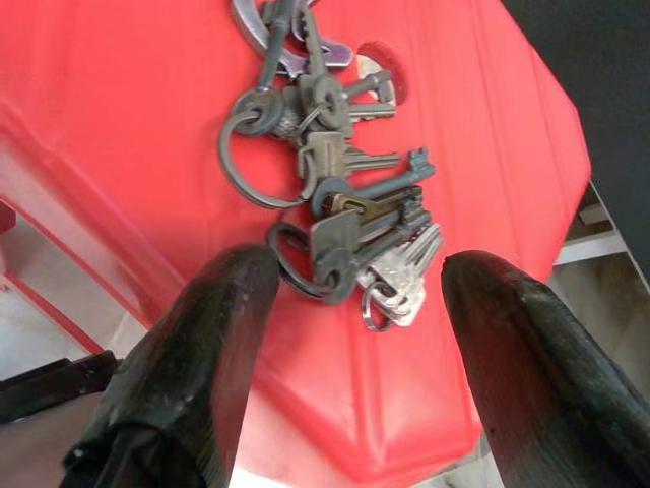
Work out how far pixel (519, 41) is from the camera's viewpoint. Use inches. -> The camera is 9.3 inches from pixel (519, 41).
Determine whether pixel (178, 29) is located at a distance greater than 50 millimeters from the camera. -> yes
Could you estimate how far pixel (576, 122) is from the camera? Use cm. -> Estimated at 24.7 centimeters.
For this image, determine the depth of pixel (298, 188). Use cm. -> I'd estimate 13.9 centimeters.
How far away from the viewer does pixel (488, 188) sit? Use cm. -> Pixel (488, 188) sits about 19.2 centimeters away.
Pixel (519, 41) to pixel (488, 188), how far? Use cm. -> Around 10.6 centimeters, point to point.
